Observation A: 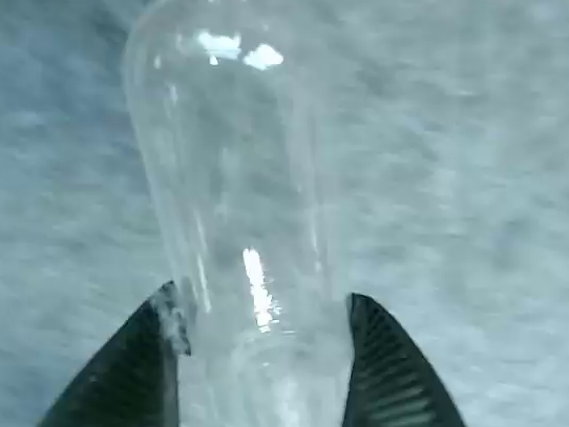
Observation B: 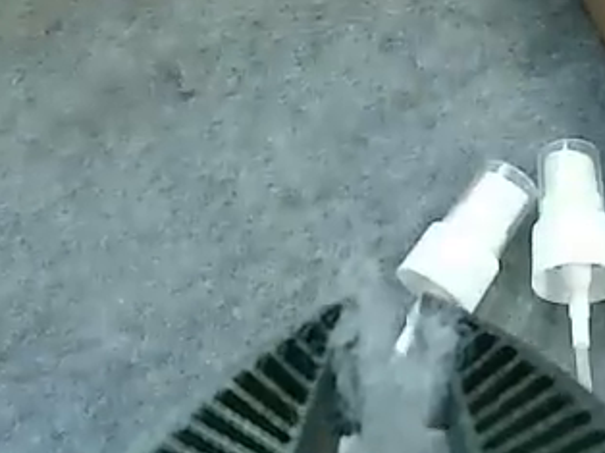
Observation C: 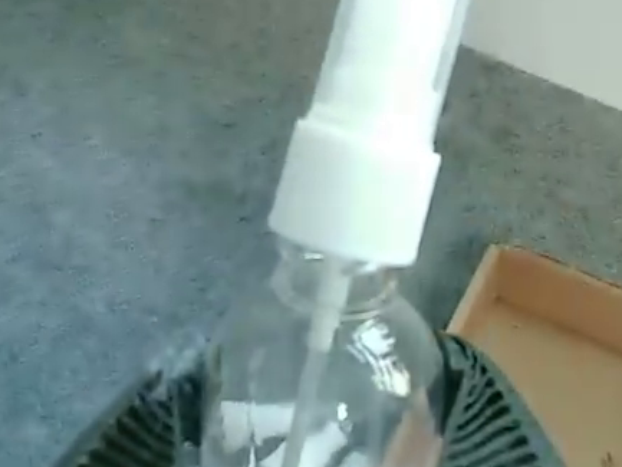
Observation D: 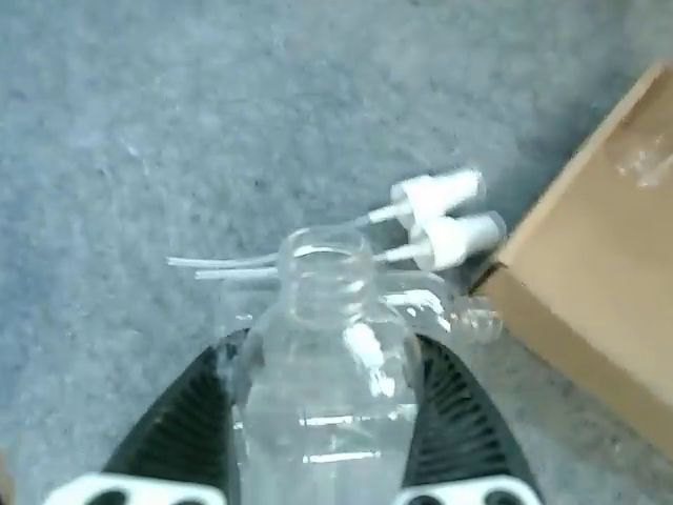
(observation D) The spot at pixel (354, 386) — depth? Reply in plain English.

It's about 11.2cm away.

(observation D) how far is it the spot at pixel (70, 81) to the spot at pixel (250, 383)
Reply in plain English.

Just about 22.7cm.

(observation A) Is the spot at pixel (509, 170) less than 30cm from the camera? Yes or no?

yes

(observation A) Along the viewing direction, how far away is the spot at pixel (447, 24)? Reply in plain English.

I'd say 13.6cm.

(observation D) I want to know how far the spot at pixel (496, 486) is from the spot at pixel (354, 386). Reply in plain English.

Around 4.2cm.

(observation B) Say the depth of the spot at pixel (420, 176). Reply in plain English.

That's 26.0cm.

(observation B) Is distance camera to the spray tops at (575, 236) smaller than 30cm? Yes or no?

yes

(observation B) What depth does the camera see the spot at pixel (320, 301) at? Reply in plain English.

Roughly 25.1cm from the viewpoint.

